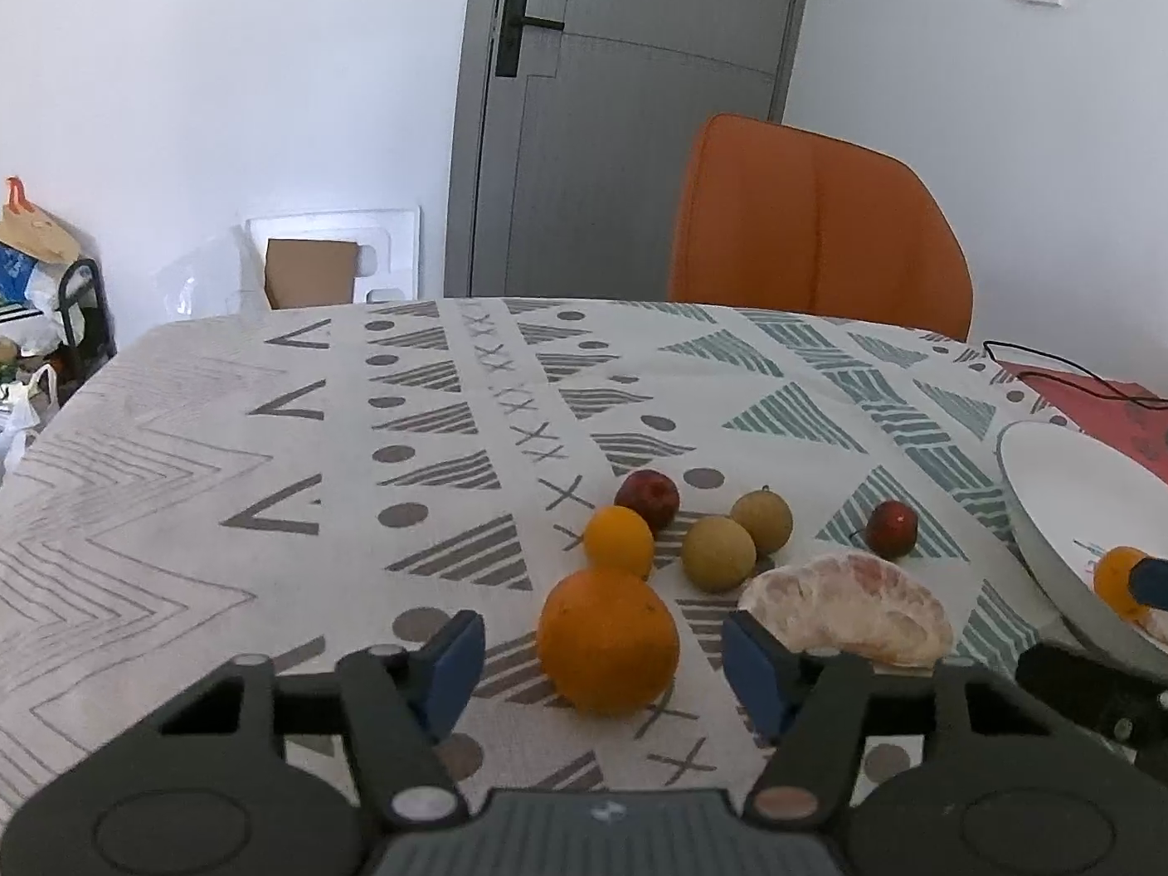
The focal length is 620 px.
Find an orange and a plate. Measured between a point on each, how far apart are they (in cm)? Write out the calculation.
Orange: at (605, 635), depth: about 15.7 cm
Plate: at (1076, 497), depth: about 29.1 cm
Difference in the image plane: about 28.1 cm
Depth difference = 29.1 - 15.7 = 13.4 cm
Distance = sqrt(difference in the image plane^2 + depth difference^2) = sqrt(28.1^2 + 13.4^2) = 31.1 cm
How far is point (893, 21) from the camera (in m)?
1.00
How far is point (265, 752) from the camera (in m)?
0.06
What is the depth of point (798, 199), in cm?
69.2
